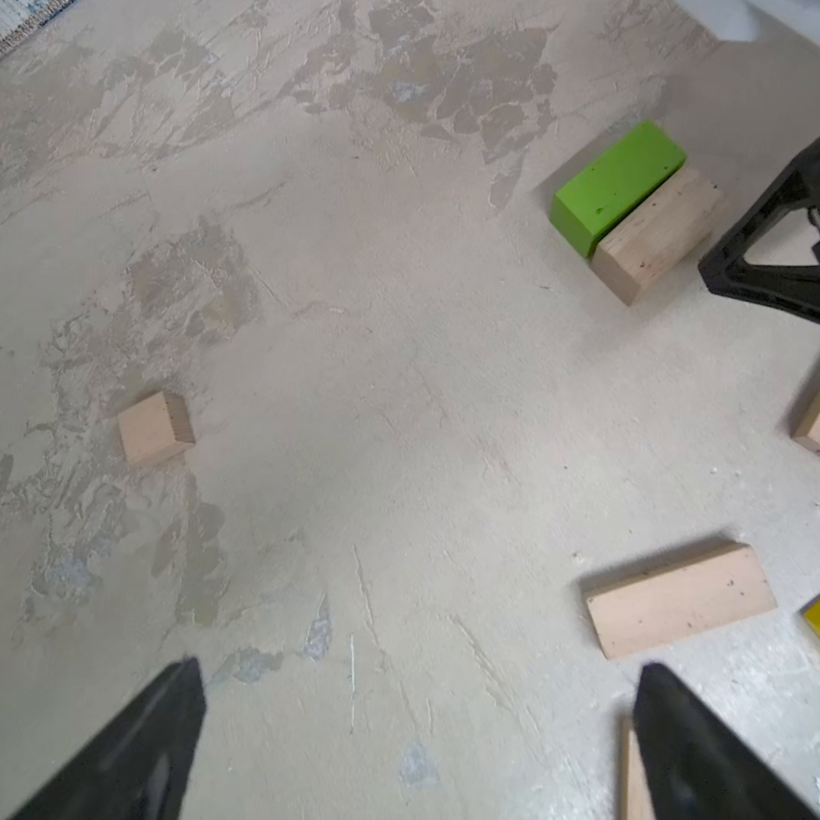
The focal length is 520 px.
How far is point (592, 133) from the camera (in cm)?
30.3
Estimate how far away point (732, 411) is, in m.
0.255
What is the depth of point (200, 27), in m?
0.376
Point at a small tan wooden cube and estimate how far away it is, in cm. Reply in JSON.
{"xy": [156, 427], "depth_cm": 28.4}
